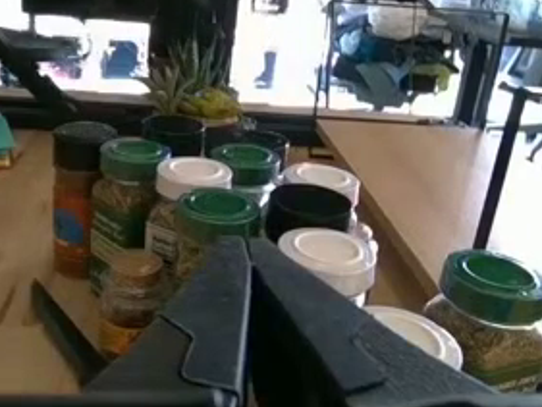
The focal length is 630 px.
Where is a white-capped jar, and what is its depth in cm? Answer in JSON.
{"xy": [186, 172], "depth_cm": 35.7}
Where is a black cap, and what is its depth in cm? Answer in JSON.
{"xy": [83, 135], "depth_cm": 41.8}
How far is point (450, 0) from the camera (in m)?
2.753
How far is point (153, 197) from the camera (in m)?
0.389
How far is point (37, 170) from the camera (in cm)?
62.6
